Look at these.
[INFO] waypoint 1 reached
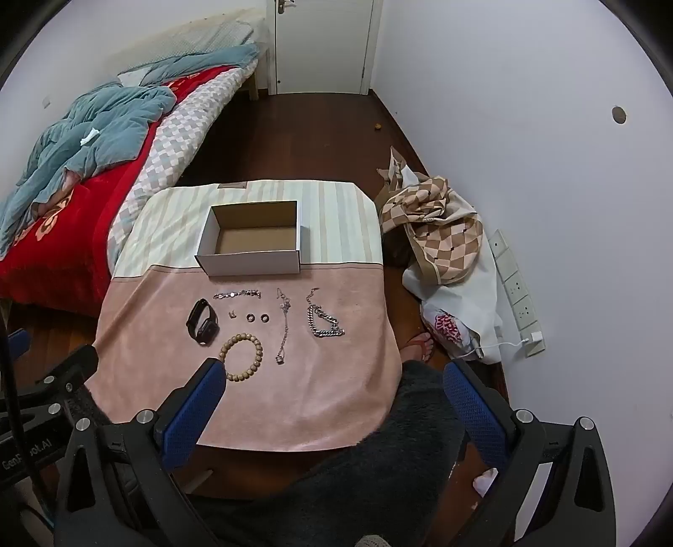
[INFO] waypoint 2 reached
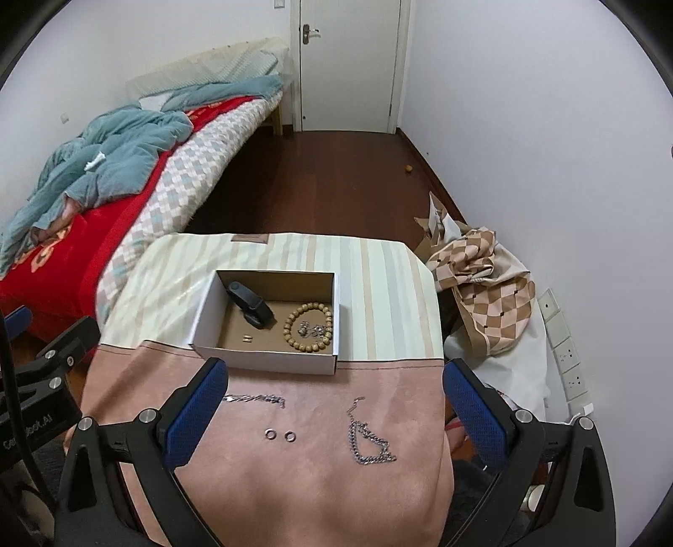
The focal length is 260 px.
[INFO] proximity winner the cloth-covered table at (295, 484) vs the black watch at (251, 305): the cloth-covered table
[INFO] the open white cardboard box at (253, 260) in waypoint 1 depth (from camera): 41.4 cm
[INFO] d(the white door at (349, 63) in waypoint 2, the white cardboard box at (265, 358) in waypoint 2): 224.7 cm
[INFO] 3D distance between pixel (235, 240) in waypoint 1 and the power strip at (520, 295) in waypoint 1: 81.9 cm
